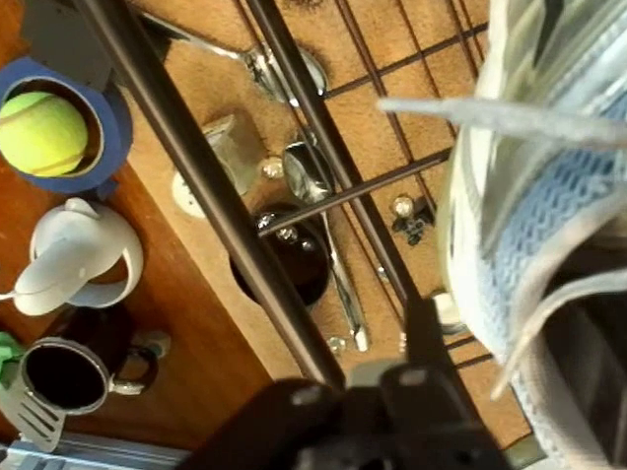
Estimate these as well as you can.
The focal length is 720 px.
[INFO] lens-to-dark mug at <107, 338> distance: 24.8in
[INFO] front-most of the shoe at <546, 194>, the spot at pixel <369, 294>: The shoe at <546, 194>
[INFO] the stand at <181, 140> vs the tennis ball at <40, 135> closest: The stand
